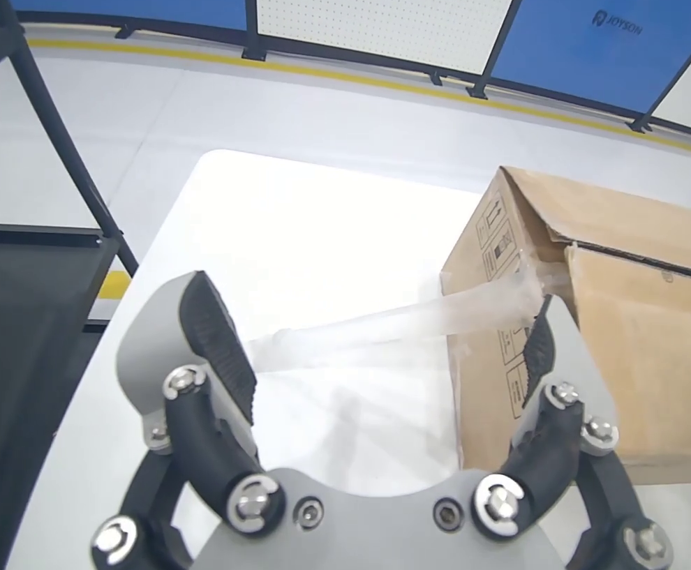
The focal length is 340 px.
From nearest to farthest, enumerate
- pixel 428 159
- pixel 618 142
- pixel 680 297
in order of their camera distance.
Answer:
1. pixel 680 297
2. pixel 428 159
3. pixel 618 142

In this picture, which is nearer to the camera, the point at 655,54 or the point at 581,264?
the point at 581,264

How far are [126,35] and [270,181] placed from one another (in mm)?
2427

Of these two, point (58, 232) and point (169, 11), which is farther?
point (169, 11)

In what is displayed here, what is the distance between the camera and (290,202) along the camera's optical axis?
466mm

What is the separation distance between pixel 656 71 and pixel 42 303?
3.474 meters

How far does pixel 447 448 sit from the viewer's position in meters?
0.302

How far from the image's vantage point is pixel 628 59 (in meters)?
1.993

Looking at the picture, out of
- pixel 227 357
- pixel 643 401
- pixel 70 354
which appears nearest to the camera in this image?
pixel 227 357

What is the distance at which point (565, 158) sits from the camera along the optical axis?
74.32 inches

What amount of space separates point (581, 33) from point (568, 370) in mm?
2825

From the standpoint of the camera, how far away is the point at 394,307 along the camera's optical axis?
387 millimetres

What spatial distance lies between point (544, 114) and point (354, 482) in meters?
2.721

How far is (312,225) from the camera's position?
1.466ft

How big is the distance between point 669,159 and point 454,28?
1861mm

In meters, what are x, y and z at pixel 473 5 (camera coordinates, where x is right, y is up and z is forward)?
(0.739, 1.644, 1.802)

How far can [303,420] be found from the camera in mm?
303

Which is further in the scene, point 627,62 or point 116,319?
point 627,62

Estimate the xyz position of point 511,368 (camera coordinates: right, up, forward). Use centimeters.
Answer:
(11.7, -5.9, 22.5)

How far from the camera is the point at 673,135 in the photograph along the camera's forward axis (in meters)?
2.438

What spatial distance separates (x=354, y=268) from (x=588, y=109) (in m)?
2.998

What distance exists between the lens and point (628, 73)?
2.067 m

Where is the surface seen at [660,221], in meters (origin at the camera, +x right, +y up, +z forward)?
(0.277, 0.056, 0.260)
